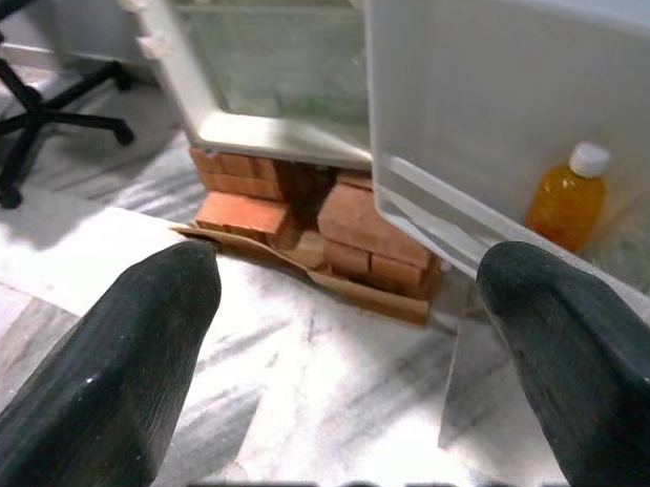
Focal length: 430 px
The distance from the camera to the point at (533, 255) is 0.089 metres.
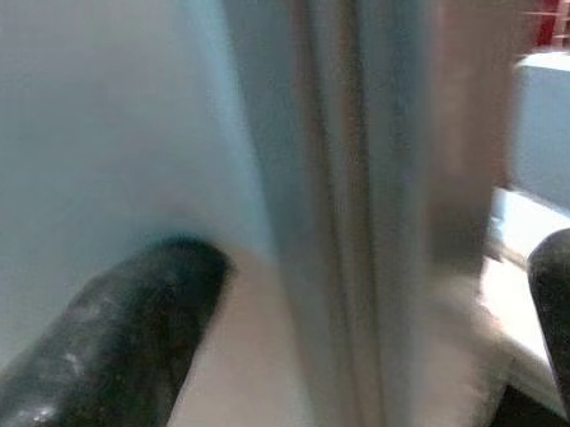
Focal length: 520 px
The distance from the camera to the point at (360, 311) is 0.105 metres.
